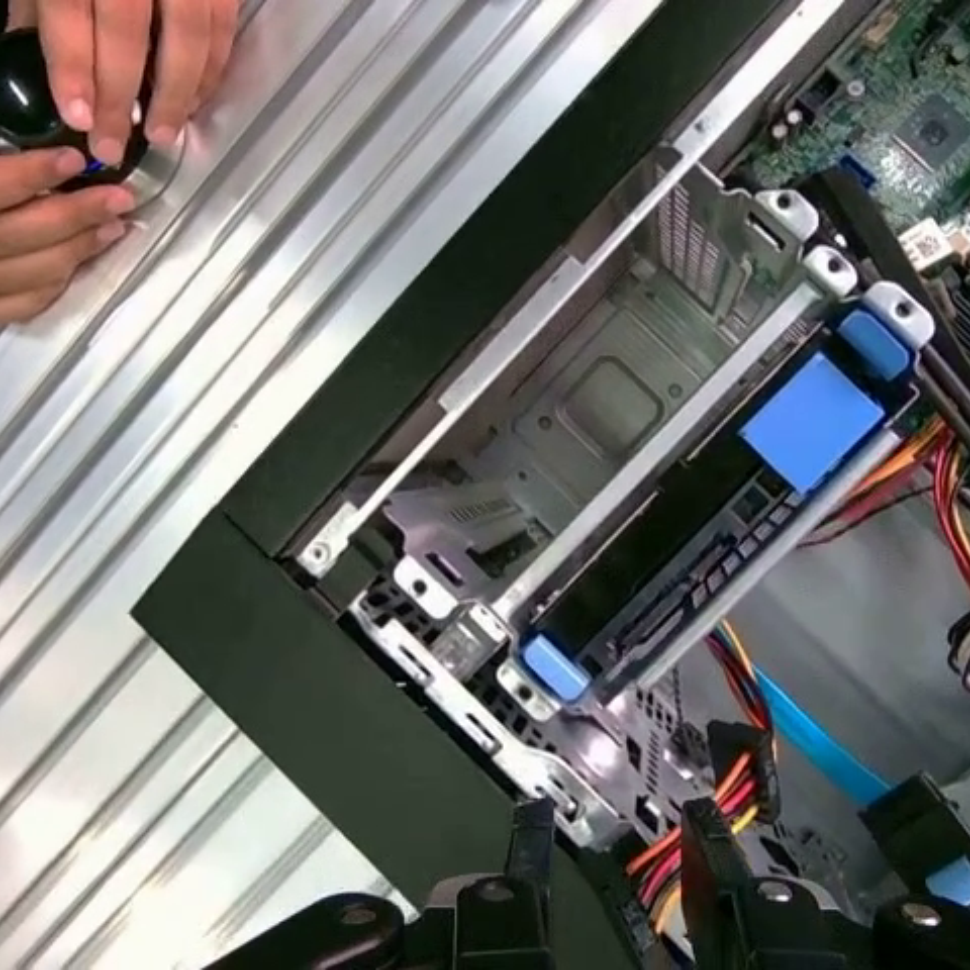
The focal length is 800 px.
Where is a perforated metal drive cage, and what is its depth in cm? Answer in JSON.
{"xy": [591, 405], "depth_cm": 34.2}
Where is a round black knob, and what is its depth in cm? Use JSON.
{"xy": [15, 83], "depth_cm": 31.8}
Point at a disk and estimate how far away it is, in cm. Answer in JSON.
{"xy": [722, 568], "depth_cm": 19.4}
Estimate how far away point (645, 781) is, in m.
0.249
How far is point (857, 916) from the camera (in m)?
0.312
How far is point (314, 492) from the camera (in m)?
0.180
